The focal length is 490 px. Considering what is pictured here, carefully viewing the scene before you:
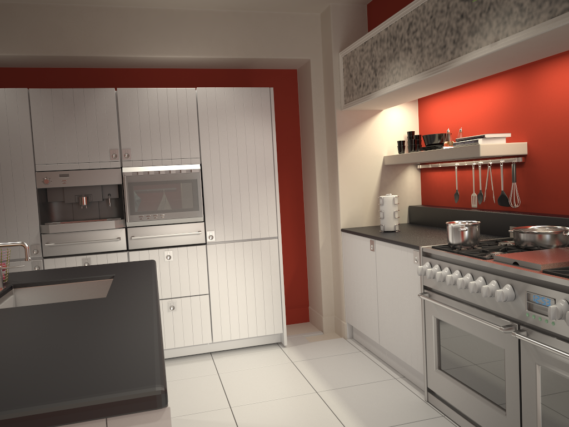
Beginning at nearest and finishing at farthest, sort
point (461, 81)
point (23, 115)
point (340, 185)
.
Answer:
point (461, 81)
point (23, 115)
point (340, 185)

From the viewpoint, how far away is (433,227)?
4181 mm

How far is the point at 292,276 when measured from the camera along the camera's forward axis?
510cm

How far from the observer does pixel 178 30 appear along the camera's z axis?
4.26 meters

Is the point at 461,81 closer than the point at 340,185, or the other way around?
the point at 461,81

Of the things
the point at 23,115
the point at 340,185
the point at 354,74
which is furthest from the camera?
the point at 340,185

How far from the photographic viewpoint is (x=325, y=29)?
4.49 m

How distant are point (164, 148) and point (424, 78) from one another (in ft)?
6.84

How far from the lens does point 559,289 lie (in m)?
2.12

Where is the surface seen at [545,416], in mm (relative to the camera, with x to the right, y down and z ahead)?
(1178, 926, 2220)

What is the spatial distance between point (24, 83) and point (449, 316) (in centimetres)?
398

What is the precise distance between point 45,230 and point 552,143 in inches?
142

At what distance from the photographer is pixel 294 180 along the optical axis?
16.6ft

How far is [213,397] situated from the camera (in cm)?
342

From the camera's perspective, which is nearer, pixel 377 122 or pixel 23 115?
pixel 23 115

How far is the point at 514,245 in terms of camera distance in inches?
116

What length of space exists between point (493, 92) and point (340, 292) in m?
2.15

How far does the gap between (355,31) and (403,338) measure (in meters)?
2.68

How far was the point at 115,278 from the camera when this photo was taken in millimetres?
2512

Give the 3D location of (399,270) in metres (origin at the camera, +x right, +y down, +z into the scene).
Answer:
(0.81, 0.42, 3.46)

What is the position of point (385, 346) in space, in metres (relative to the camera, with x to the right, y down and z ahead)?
(0.77, 1.04, 3.75)

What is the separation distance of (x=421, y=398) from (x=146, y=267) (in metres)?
1.97

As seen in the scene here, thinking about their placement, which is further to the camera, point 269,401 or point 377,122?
point 377,122
